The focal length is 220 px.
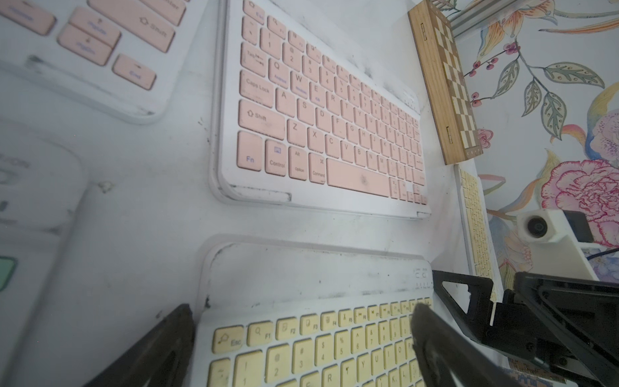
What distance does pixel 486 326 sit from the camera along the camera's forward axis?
24.7 cm

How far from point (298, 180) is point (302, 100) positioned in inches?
2.03

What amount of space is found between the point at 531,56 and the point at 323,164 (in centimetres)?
60.8

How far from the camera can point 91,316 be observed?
0.08m

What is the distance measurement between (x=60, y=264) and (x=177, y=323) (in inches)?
1.68

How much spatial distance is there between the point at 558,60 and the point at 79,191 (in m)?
0.72

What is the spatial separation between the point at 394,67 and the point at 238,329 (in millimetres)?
315

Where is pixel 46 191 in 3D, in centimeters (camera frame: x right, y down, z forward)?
(-8.6, -0.1, 7.0)

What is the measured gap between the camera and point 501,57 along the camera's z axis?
507 mm

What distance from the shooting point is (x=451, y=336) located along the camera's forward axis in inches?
2.99

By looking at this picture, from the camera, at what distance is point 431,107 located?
36.2 centimetres

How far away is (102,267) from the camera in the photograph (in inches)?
3.12

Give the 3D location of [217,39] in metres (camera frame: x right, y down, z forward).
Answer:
(-0.052, -0.082, 0.124)

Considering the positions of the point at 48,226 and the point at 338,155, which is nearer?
the point at 48,226

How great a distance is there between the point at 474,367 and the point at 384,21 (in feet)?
1.13

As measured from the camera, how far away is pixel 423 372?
88 mm

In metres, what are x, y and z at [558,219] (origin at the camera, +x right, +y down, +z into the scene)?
(0.234, 0.023, 0.216)

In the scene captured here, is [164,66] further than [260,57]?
No

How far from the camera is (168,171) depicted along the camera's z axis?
0.323ft

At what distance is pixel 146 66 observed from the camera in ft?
0.31

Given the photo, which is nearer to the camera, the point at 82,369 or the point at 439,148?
the point at 82,369

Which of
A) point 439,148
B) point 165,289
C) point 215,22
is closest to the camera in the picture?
point 165,289

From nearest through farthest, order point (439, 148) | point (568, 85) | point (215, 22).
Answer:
point (215, 22), point (439, 148), point (568, 85)
